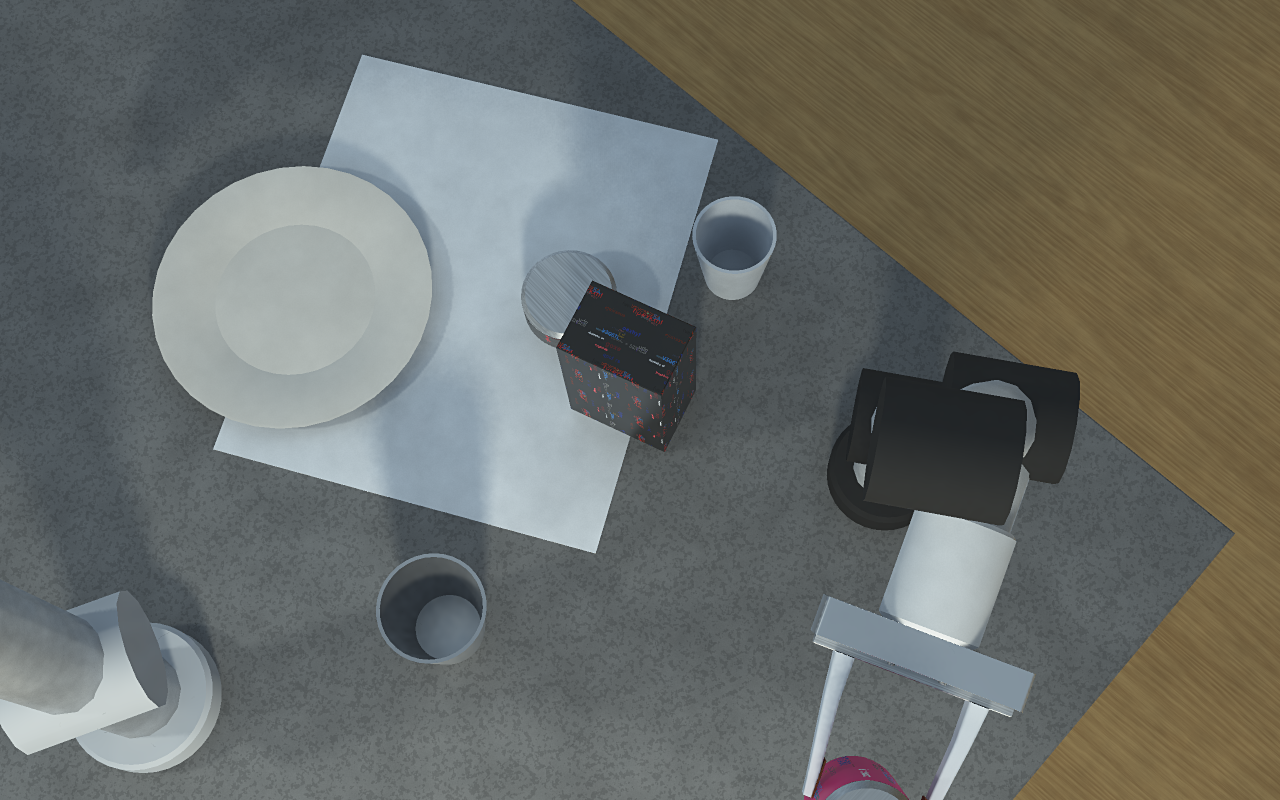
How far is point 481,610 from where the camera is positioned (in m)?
1.294

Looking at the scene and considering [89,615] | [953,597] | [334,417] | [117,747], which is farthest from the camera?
[334,417]

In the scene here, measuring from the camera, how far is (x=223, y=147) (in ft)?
4.880

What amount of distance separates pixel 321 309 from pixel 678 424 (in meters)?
0.341

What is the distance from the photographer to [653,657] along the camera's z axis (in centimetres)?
132.7

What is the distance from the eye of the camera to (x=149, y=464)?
1.394 m

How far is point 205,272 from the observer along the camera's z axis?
1.438 m

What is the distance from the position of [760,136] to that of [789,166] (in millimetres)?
69

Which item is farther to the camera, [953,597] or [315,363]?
[315,363]

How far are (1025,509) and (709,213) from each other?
37.3 cm

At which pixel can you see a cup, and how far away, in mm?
[733, 245], 1427 mm

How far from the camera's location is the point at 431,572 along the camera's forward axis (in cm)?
129.3

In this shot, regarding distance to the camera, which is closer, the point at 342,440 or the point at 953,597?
the point at 953,597

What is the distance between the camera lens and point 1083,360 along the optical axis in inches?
93.55

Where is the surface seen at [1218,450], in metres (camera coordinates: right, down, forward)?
(0.853, 0.074, 2.327)

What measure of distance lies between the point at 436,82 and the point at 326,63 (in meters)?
0.109

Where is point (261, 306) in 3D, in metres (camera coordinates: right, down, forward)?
(-0.343, -0.085, 1.431)

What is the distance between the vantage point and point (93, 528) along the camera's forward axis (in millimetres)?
1377

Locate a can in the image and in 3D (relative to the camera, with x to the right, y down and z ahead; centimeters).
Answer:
(559, 291), at (-7.1, -9.6, 139.2)
